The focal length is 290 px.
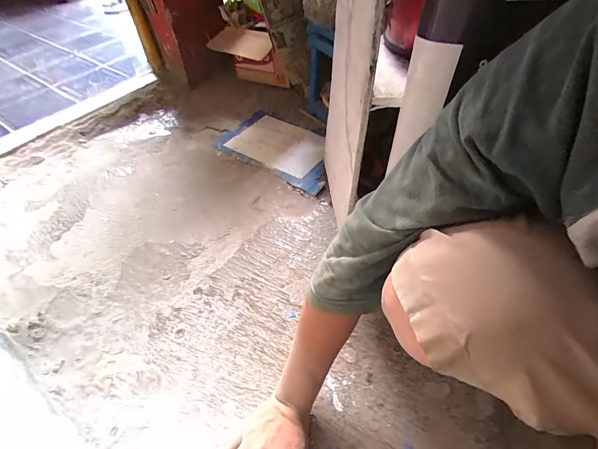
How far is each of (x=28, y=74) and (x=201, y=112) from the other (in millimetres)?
617

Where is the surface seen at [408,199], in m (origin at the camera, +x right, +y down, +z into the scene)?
(0.092, -0.021, 0.241)

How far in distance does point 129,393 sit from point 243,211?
1.295ft

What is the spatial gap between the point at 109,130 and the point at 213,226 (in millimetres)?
593

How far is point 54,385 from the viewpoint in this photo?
43.9cm

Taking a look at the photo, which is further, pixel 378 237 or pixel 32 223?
pixel 32 223

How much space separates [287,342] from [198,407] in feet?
0.513

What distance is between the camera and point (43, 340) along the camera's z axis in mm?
487

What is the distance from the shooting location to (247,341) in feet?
1.566

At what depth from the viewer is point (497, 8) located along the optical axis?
0.262 metres

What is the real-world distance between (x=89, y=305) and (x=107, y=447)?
0.242 m

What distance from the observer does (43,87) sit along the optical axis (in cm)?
99.9

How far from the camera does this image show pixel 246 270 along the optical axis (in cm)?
56.7

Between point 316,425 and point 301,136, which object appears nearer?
point 316,425

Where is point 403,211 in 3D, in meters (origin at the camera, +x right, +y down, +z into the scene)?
(0.087, -0.011, 0.242)

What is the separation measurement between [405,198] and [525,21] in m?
0.206

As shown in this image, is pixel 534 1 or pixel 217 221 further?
pixel 217 221

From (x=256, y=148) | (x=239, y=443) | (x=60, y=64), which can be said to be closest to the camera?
(x=239, y=443)

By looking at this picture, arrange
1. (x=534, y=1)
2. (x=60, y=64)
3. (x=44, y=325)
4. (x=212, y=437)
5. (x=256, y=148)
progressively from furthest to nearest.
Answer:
(x=60, y=64) → (x=256, y=148) → (x=44, y=325) → (x=212, y=437) → (x=534, y=1)

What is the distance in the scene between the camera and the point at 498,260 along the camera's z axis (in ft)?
0.574

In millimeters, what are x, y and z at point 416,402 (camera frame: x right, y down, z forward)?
(171, 259, 420)

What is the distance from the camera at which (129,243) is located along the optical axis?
2.052 ft

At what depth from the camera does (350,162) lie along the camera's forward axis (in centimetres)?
47.5
